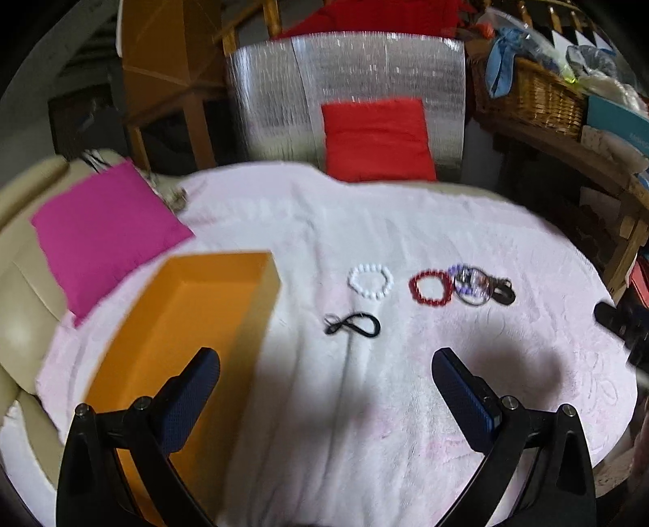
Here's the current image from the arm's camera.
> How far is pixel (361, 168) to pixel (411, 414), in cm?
77.4 centimeters
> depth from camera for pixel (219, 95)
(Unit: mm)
797 millimeters
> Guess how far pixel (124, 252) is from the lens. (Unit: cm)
43.5 centimeters
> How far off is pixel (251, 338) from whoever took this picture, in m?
0.263 meters
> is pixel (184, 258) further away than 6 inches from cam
yes
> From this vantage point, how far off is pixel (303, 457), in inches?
7.4 inches
